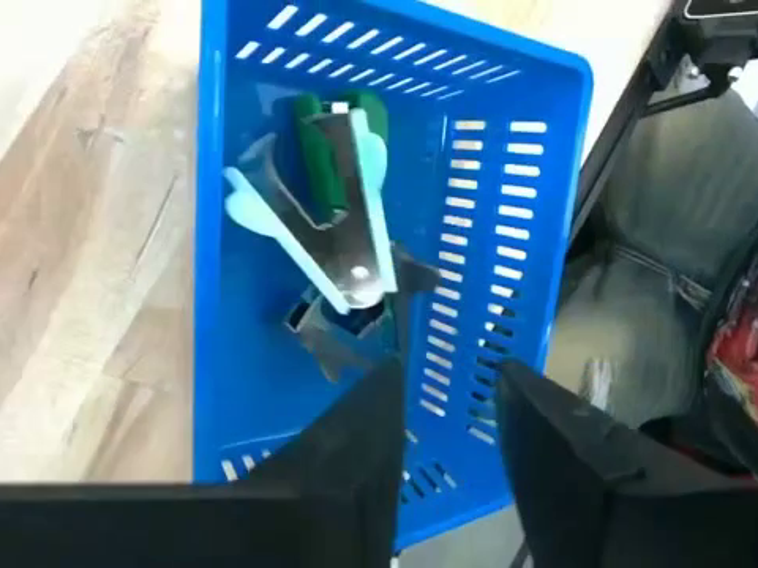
[INFO] gripper translation to the blue basket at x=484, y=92 (mm; count right and up and forward as positive): (+15, +59, +83)
